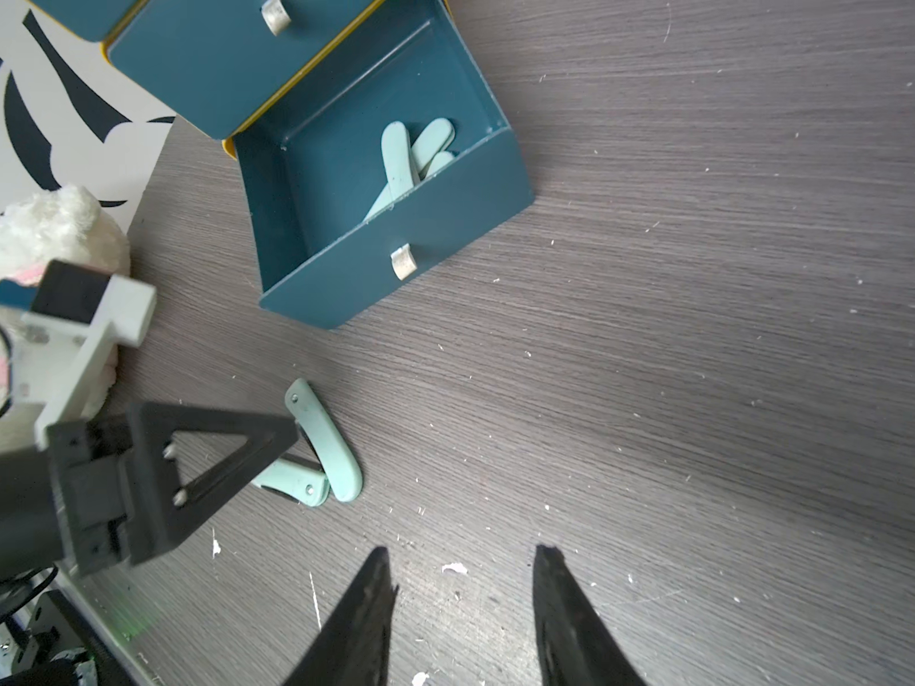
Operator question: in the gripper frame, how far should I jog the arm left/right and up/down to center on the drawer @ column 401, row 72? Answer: It's 2.5 in left and 5.3 in up in the gripper's frame.
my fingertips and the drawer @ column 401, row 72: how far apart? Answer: Looks like 14.1 in.
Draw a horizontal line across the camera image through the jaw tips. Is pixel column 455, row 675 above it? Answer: No.
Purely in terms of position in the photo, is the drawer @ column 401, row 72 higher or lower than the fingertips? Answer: In the photo, the drawer @ column 401, row 72 appears higher than the fingertips.
